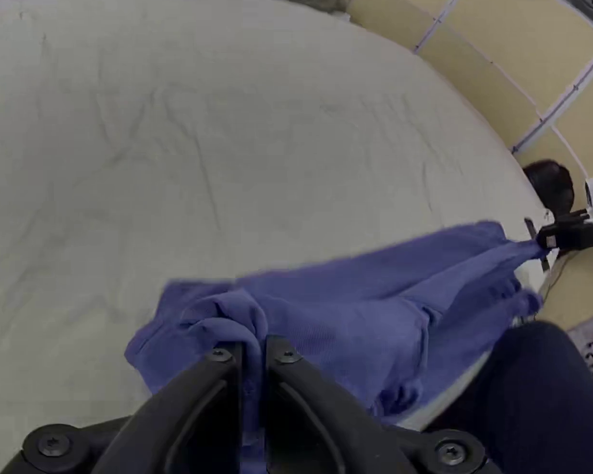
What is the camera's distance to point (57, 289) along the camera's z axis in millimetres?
145

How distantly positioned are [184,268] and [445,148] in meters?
0.594

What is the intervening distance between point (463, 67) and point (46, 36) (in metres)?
1.947

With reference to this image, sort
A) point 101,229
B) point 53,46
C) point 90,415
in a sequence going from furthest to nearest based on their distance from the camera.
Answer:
point 53,46
point 101,229
point 90,415

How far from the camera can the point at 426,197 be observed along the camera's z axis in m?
0.396

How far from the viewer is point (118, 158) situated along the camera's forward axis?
0.214 m

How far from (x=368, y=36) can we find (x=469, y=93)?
865mm

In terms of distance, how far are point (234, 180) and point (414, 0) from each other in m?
2.250

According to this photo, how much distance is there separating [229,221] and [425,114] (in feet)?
2.014

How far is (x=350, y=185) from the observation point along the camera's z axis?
328 millimetres

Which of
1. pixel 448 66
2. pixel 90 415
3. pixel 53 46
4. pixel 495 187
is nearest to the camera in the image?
pixel 90 415

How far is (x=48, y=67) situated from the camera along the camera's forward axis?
22.0cm

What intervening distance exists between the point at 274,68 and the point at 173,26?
8.87 inches

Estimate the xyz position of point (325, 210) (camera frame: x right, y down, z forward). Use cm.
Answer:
(3.1, -2.8, 29.0)

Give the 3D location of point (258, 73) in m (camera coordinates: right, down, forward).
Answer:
(-0.054, -0.261, 0.382)

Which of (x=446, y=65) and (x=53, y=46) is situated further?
(x=446, y=65)

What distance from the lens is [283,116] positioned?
0.344 meters

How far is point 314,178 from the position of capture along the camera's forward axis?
30.8cm

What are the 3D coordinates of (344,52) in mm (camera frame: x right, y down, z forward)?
(147, -492, 621)

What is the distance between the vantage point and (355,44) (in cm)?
71.6

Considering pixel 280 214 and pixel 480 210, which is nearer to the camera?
pixel 280 214

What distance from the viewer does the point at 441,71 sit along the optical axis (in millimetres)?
1422

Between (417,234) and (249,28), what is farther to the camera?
(249,28)
